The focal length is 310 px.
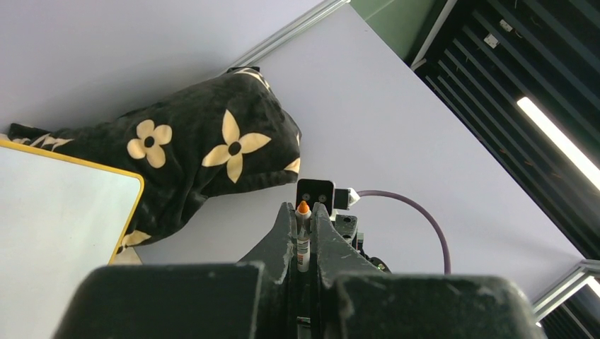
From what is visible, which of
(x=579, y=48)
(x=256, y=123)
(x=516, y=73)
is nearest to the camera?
(x=256, y=123)

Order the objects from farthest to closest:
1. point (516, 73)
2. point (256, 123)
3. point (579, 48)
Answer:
point (516, 73)
point (579, 48)
point (256, 123)

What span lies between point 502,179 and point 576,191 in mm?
2147

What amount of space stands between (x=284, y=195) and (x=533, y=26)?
6.722 ft

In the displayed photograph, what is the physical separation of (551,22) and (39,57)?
239.1cm

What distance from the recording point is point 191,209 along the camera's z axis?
685mm

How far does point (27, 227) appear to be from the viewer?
30.4 cm

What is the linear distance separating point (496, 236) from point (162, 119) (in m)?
0.90

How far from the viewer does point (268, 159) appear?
2.412ft

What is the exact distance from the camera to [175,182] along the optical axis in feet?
2.18

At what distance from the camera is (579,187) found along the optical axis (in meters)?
2.29

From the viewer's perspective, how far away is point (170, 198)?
2.184 feet

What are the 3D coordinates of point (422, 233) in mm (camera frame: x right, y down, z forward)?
(318, 174, 828)

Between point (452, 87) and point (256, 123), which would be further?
point (452, 87)

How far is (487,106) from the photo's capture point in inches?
100.88

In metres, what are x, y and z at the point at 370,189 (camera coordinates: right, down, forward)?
(0.183, 0.056, 0.856)

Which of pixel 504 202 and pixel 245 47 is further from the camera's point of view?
pixel 245 47

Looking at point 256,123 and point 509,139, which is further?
point 509,139

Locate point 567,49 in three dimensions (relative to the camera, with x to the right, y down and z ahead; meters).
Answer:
(1.560, -0.715, 1.799)

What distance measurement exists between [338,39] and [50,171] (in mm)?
834

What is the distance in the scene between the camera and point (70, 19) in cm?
55.0

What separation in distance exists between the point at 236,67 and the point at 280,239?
0.91m

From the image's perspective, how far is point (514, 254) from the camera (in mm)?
812
